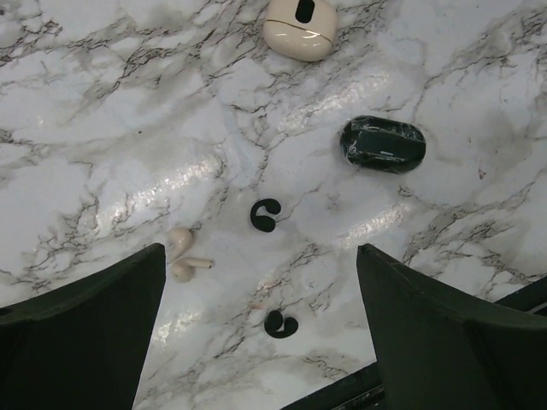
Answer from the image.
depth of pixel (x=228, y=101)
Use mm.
About 263mm
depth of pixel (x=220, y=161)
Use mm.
About 265mm
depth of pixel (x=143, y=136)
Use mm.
About 260mm
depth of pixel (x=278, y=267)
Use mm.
About 275mm
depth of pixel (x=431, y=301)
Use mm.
About 82mm
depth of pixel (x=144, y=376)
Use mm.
About 273mm
